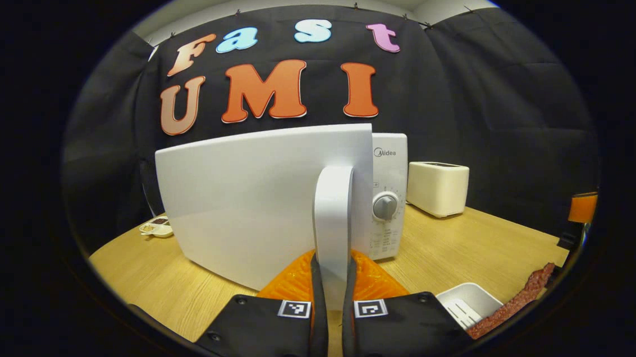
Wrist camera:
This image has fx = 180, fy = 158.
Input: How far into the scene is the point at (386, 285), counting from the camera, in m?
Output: Somewhere near 0.078 metres.
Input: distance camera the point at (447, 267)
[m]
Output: 0.226 metres from the camera.
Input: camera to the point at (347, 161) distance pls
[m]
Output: The depth is 0.116 metres.
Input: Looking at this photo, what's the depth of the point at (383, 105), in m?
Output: 0.690 metres.
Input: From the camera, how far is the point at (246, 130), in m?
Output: Depth: 0.689 metres.
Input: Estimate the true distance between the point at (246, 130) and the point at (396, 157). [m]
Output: Around 0.643 metres, point to point.
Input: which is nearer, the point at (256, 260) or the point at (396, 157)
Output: The point at (256, 260), by the look of it.
